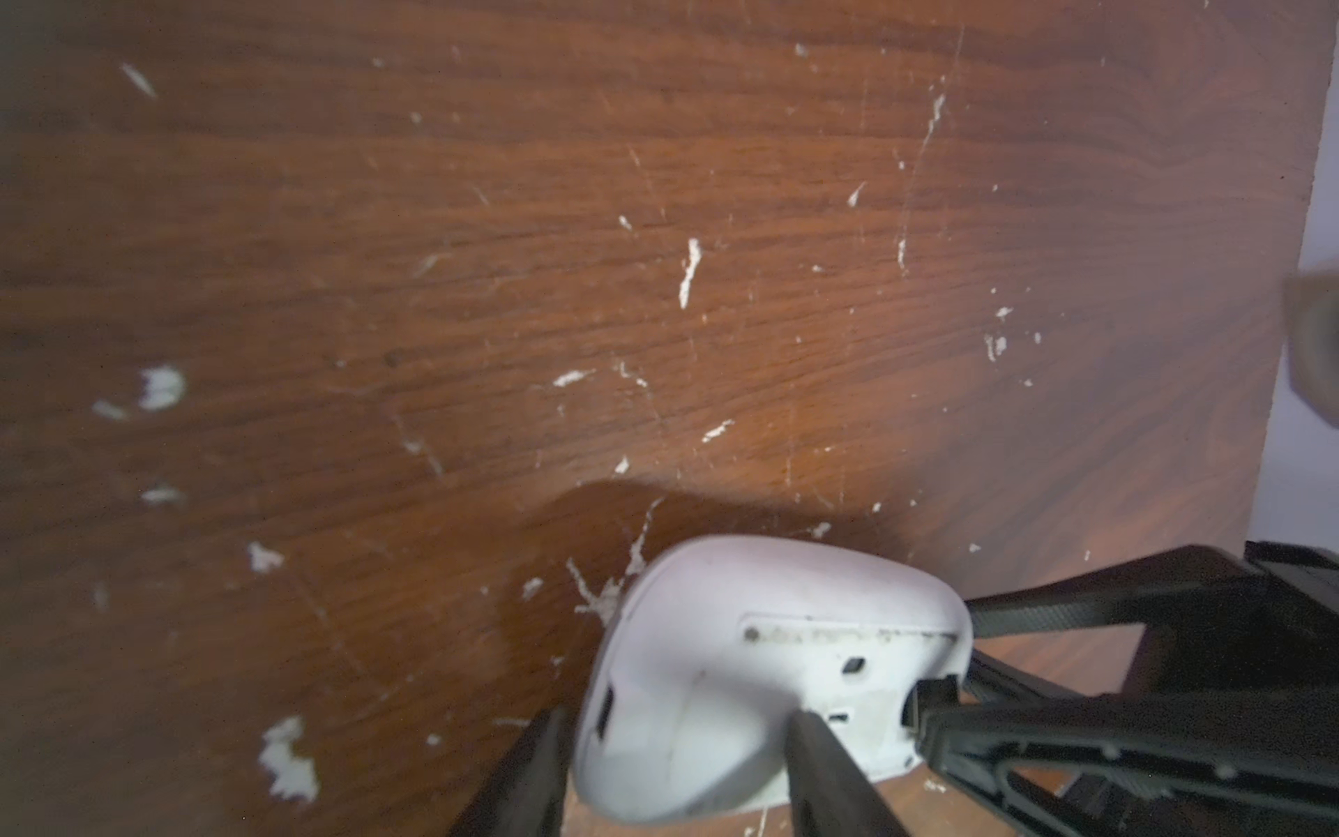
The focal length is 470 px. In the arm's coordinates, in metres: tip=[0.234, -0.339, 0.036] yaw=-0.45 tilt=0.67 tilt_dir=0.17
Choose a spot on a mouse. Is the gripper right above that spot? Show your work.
Mouse: pixel (723, 653)
Where the gripper would land: (670, 708)
Offset right in the picture ~ 0.006 m
Offset up in the picture ~ 0.014 m
Picture right, in the arm's axes = (cos(yaw), sin(yaw)) = (cos(-0.45), sin(-0.45)) = (0.900, -0.435)
Picture up, in the arm's axes = (-sin(yaw), cos(yaw)) = (0.435, 0.900)
Move = offset right * picture right + offset up * picture up = 0.006 * (0.900, -0.435) + 0.014 * (0.435, 0.900) = (0.011, 0.010) m
Goal = tip + move = (0.234, -0.339) + (0.011, 0.010) = (0.245, -0.329) m
Length of the move = sqrt(0.011**2 + 0.010**2) = 0.015 m
Lined up (within 0.02 m)? 0.015 < 0.02, so yes
